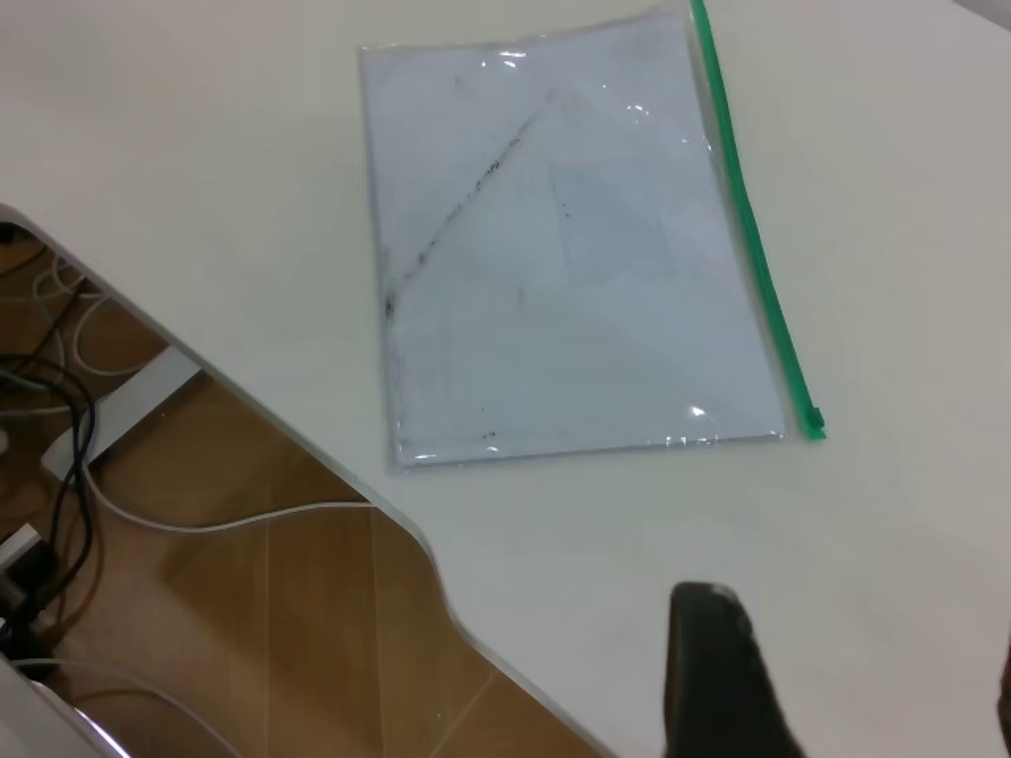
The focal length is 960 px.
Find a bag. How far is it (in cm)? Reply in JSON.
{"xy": [569, 253], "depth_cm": 58.2}
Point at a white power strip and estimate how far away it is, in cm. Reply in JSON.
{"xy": [117, 414], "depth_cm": 146.6}
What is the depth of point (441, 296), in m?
0.56
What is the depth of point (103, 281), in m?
0.56
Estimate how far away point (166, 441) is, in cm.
147.2
